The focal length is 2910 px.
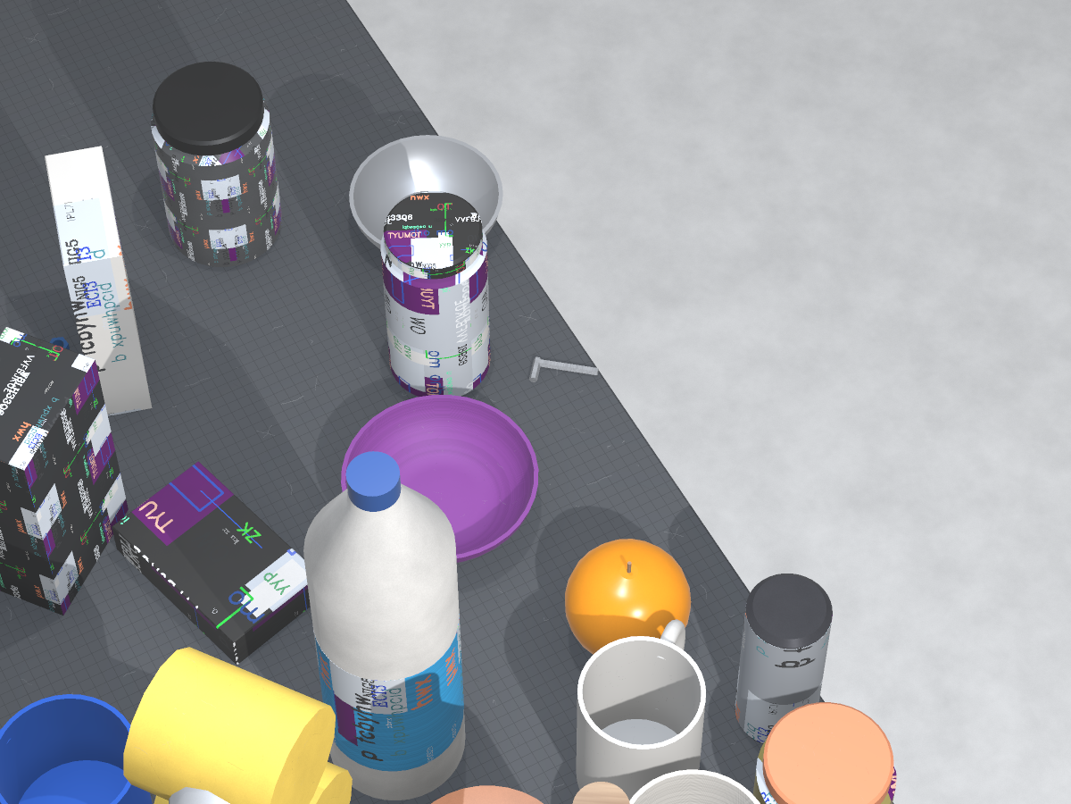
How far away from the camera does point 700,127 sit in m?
3.129

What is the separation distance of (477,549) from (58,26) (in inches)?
23.28

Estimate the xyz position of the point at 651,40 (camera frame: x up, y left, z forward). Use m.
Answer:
(0.397, -0.127, 3.200)

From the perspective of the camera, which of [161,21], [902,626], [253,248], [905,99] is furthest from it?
[905,99]

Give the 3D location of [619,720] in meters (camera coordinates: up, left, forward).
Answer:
(-0.205, -0.054, 1.876)

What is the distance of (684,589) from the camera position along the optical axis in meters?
1.871

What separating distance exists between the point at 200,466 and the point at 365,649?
310mm

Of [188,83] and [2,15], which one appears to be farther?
[2,15]

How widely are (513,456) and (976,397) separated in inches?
41.62

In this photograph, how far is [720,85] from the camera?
3163 mm

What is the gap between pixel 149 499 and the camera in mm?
1944

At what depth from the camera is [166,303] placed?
2.074m

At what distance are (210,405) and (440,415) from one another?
0.164 metres

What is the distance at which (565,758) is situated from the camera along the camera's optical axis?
1.866 m

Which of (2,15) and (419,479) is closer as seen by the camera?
(419,479)

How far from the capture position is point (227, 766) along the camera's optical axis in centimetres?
155.7

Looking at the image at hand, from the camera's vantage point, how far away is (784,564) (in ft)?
9.241
